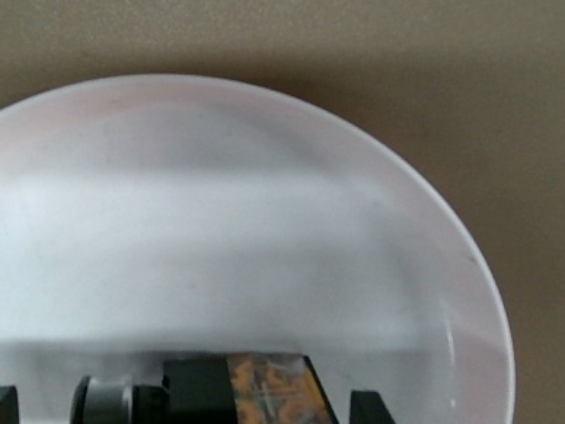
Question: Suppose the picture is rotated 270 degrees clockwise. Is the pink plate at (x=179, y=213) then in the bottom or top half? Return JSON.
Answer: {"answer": "bottom"}

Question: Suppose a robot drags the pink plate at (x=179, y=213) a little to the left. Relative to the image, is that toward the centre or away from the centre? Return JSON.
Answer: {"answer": "away from the centre"}

